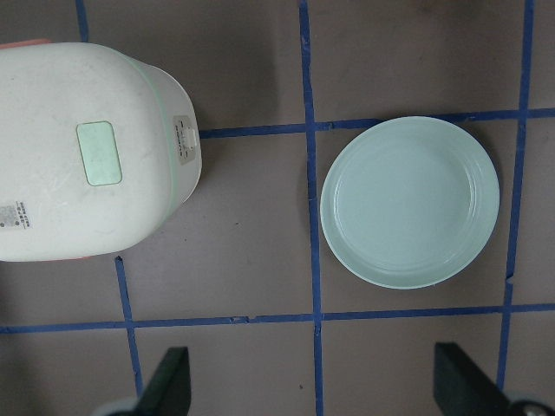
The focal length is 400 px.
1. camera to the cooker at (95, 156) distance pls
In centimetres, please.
28.9 cm.
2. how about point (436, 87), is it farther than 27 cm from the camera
Yes.
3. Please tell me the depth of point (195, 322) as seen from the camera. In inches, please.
20.7 in.
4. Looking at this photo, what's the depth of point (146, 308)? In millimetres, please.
524 mm.
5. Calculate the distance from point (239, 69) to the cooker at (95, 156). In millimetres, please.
217 mm.
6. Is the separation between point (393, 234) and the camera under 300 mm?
No.
